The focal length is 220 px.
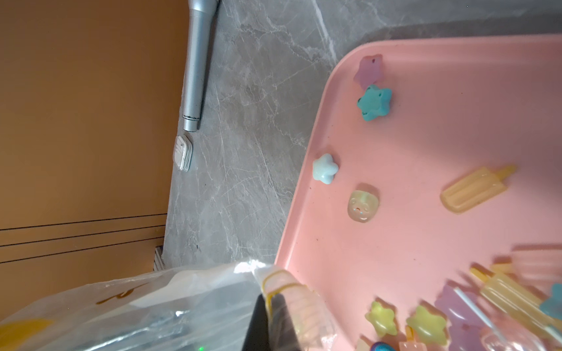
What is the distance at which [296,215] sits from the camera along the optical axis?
0.727ft

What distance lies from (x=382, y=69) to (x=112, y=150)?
0.543m

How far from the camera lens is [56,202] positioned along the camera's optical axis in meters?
0.446

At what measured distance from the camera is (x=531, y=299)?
0.113 meters

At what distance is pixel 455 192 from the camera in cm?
13.6

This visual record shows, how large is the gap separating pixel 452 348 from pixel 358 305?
0.060 metres

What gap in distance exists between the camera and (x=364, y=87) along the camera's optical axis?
17.4 cm

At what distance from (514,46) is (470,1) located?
0.041 m

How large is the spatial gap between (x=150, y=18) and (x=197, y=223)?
1.293 ft

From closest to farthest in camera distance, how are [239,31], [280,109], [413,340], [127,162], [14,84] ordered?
[413,340] < [280,109] < [239,31] < [14,84] < [127,162]

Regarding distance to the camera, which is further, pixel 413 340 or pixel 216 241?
pixel 216 241

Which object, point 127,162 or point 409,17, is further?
point 127,162

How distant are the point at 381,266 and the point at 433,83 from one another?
12.0 centimetres

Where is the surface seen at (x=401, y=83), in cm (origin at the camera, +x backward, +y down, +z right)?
(-15.8, -5.9, 8.3)

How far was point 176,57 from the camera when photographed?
0.489m

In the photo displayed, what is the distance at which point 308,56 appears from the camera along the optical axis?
0.224 meters

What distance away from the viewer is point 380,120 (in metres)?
0.168

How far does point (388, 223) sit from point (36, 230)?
658 mm

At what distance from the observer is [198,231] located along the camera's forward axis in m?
0.411

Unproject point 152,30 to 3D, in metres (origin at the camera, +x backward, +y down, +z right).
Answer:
(-0.448, -0.277, -0.264)

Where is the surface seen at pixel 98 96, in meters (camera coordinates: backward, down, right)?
(-0.427, -0.147, -0.364)

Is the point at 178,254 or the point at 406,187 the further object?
the point at 178,254

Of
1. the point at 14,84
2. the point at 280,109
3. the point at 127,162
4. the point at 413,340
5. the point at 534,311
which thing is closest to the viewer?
the point at 534,311
